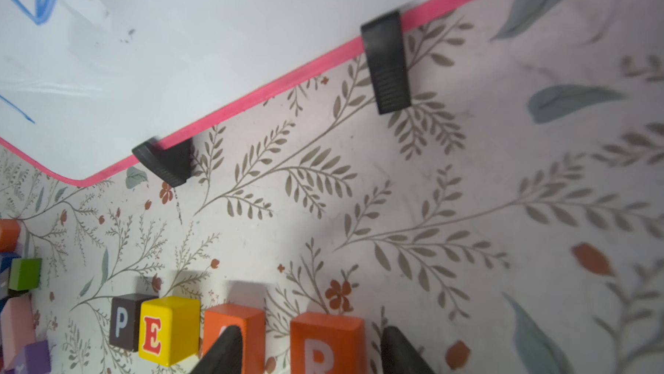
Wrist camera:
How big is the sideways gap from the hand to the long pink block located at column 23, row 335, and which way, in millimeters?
295 mm to the left.
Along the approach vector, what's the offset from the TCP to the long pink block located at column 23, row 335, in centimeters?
About 10 cm.
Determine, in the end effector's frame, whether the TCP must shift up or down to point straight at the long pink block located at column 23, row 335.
Down.
